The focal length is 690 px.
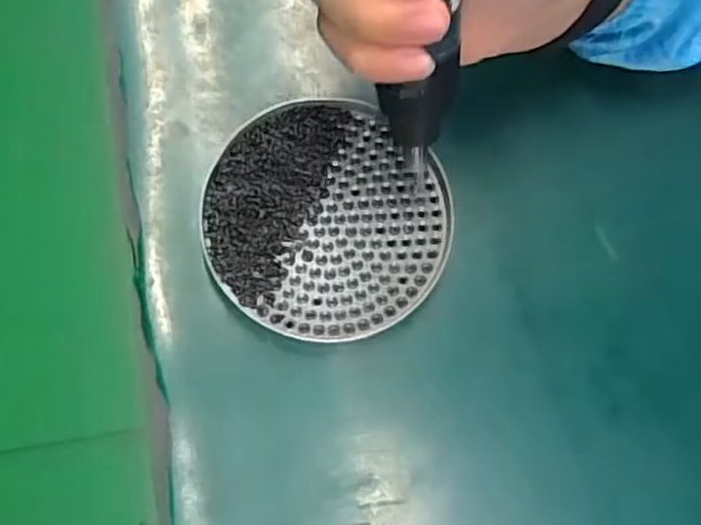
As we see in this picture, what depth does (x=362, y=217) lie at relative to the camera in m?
0.326

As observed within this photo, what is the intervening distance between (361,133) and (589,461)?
7.20 inches

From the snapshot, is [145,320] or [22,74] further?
[22,74]

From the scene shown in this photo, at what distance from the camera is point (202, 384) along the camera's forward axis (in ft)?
1.028

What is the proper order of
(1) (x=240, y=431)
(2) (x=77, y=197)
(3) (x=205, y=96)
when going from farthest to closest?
(2) (x=77, y=197) > (3) (x=205, y=96) > (1) (x=240, y=431)

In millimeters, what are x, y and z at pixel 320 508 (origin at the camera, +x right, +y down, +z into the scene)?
(-14, 109, 310)

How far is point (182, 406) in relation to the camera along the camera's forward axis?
1.019 feet

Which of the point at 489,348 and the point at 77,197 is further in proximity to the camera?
the point at 77,197

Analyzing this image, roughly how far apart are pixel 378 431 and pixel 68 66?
0.265m

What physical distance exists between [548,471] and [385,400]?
79 mm

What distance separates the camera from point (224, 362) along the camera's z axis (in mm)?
317

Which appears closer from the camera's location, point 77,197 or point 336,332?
point 336,332

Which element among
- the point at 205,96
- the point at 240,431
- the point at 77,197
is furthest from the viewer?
the point at 77,197

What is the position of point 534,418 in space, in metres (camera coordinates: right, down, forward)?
(0.083, 0.071, 0.325)

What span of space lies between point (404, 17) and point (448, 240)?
0.130m

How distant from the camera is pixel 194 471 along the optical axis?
30.7 centimetres

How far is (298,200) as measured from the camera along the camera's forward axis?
32.3 centimetres

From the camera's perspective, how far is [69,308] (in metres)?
0.400

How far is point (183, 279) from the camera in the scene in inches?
12.62

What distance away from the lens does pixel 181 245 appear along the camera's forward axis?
1.064ft

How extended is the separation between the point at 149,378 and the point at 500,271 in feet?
0.566

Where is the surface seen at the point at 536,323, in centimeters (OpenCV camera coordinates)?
(8.7, 2.8, 33.3)

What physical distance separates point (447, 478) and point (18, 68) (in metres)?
0.313
